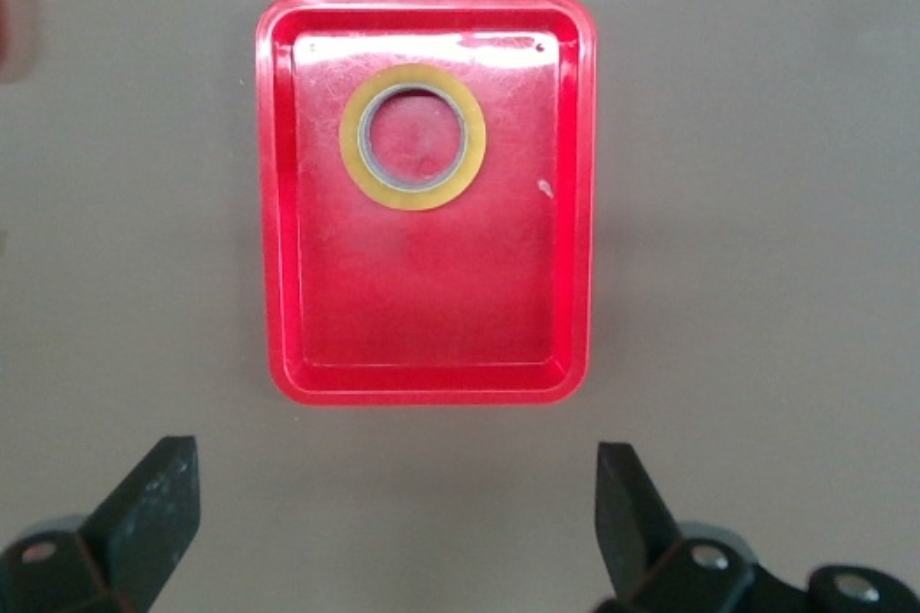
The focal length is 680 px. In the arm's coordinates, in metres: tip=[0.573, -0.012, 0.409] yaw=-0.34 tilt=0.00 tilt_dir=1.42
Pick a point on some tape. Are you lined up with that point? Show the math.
Tape: at (402, 195)
Where the gripper would land: (430, 227)
Offset right in the picture ≈ -0.022 m
Offset up in the picture ≈ 0.030 m
Picture right, in the arm's axes = (cos(yaw), sin(yaw)) = (cos(-0.34), sin(-0.34)) = (0.943, -0.333)
Picture up, in the arm's axes = (-sin(yaw), cos(yaw)) = (0.333, 0.943)
Move = offset right × picture right + offset up × picture up = -0.022 × (0.943, -0.333) + 0.030 × (0.333, 0.943) = (-0.011, 0.036) m
Goal = tip + move = (0.573, -0.012) + (-0.011, 0.036) = (0.562, 0.024) m
Length of the move = √((-0.011)² + 0.036²) = 0.038 m
Lined up (within 0.02 m)? 0.038 ≥ 0.02, so no
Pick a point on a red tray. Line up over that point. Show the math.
Red tray: at (430, 119)
Where the gripper would land: (430, 227)
Offset right in the picture ≈ 0.001 m
Offset up in the picture ≈ 0.090 m
Picture right, in the arm's axes = (cos(yaw), sin(yaw)) = (cos(-0.34), sin(-0.34)) = (0.943, -0.333)
Picture up, in the arm's axes = (-sin(yaw), cos(yaw)) = (0.333, 0.943)
Move = offset right × picture right + offset up × picture up = 0.001 × (0.943, -0.333) + 0.090 × (0.333, 0.943) = (0.031, 0.085) m
Goal = tip + move = (0.573, -0.012) + (0.031, 0.085) = (0.604, 0.073) m
Length of the move = √(0.031² + 0.085²) = 0.090 m
Lined up already (within 0.02 m)? 0.090 ≥ 0.02, so no
